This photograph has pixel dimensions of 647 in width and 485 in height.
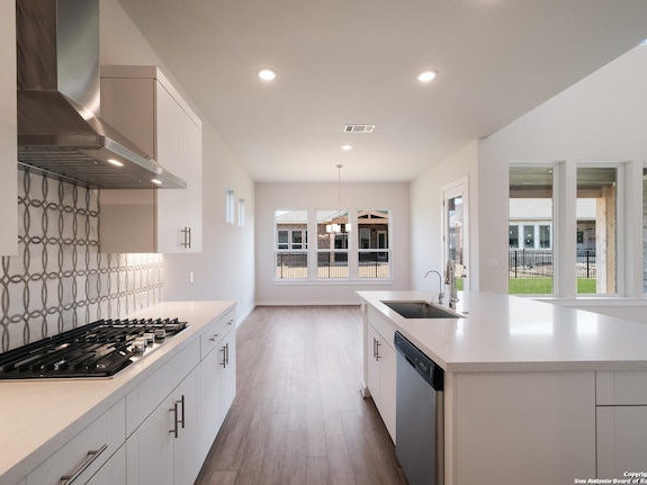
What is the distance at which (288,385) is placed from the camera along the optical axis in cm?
319

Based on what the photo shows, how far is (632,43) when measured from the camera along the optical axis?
2531mm

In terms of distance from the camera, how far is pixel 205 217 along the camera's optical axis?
3.66 metres

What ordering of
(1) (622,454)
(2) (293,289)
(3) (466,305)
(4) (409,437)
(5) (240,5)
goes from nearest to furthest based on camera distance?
1. (1) (622,454)
2. (4) (409,437)
3. (5) (240,5)
4. (3) (466,305)
5. (2) (293,289)

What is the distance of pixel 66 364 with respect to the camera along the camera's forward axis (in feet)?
3.74

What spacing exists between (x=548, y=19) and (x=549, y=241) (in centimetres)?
351

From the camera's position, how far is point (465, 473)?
1266mm

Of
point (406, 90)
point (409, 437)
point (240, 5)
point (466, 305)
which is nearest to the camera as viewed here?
point (409, 437)

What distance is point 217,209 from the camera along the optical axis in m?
4.20

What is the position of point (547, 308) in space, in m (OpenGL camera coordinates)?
(1.56, -0.46, -2.33)

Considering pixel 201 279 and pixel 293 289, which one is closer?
pixel 201 279

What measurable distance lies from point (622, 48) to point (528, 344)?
2.65m

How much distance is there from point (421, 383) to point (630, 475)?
788mm

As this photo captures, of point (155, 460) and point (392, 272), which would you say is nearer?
point (155, 460)

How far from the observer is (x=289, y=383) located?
3.25 m

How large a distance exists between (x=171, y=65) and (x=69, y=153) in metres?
1.82

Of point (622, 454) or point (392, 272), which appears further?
point (392, 272)

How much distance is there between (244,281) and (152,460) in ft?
16.0

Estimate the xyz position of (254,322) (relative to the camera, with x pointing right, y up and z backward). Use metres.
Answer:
(-1.26, -1.46, -5.87)

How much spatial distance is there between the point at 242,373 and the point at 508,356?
2.88 metres

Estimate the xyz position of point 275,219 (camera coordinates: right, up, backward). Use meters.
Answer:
(-1.16, 0.53, -7.63)

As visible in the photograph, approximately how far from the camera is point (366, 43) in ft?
7.93

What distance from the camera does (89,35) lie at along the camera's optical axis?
1.51 m
